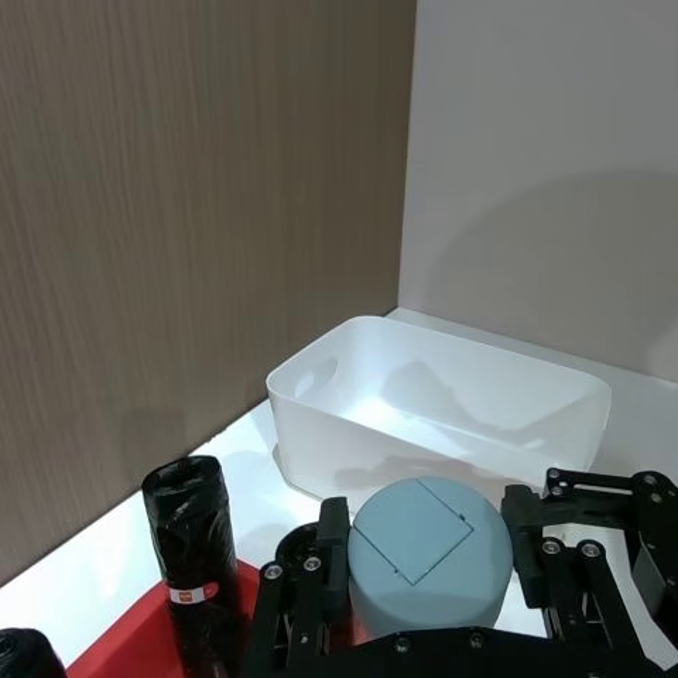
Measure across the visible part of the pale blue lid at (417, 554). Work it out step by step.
Physical size ≈ 4.9 cm
Opposite edges: (348, 560), (512, 548)
Size in pixels = sqrt((512 - 348)^2 + (560 - 548)^2) = 164 px
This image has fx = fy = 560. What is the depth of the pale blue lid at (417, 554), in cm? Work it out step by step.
Depth = focal length * physical size / size in pixels = 560 * 4.9 / 164 = 16.7 cm
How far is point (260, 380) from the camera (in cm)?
66.8
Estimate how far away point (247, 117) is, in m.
0.55
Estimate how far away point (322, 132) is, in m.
0.65
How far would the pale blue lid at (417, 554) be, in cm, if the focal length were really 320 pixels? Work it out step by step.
Depth = focal length * physical size / size in pixels = 320 * 4.9 / 164 = 9.6 cm
